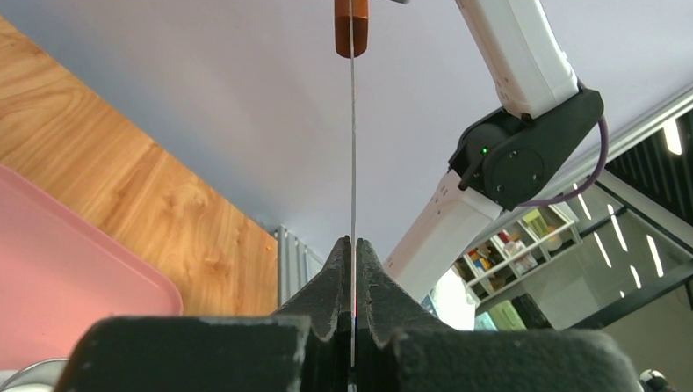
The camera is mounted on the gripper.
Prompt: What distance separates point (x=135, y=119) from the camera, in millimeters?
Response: 594 millimeters

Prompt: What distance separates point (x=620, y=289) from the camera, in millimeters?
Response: 3787 millimeters

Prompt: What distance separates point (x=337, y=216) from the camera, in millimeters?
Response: 760 millimeters

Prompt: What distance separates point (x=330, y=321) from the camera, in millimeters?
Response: 72 millimeters

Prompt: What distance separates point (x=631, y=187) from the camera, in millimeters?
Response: 4071 millimeters

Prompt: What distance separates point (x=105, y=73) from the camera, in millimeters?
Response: 554 millimeters

